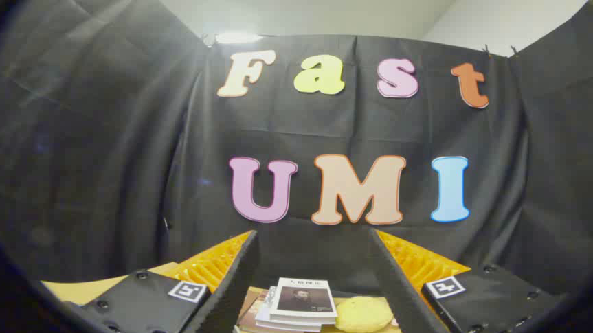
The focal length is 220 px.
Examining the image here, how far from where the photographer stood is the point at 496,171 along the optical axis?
2.365 feet

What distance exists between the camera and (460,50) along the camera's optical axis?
0.85 meters

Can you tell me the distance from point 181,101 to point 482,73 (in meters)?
1.71

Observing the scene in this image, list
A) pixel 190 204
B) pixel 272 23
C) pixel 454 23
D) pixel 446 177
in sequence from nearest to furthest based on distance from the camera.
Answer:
pixel 446 177
pixel 190 204
pixel 454 23
pixel 272 23

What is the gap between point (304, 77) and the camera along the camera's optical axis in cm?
103.8

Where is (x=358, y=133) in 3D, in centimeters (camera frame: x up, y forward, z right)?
(16.0, 92.5, 26.3)

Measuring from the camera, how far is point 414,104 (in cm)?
88.5

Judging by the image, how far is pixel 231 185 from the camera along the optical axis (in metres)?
1.02

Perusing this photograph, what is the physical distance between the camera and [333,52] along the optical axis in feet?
3.39

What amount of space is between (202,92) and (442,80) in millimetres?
1310

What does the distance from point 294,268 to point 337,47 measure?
4.116 ft

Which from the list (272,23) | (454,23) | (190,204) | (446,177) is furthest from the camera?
(272,23)

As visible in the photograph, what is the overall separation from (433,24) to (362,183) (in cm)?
277.9

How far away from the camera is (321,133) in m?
0.96

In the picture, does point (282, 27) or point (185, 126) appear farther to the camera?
point (282, 27)

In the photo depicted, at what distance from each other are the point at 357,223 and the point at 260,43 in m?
1.28

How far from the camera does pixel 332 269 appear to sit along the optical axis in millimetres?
834

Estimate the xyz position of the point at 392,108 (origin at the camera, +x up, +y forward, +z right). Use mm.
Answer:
(295, 910, 425)

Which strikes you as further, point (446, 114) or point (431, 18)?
point (431, 18)

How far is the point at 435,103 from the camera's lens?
85.1cm

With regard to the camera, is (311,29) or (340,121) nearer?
(340,121)

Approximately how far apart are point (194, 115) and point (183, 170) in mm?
358

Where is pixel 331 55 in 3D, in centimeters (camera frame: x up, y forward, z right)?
(65.7, 102.9, 17.3)
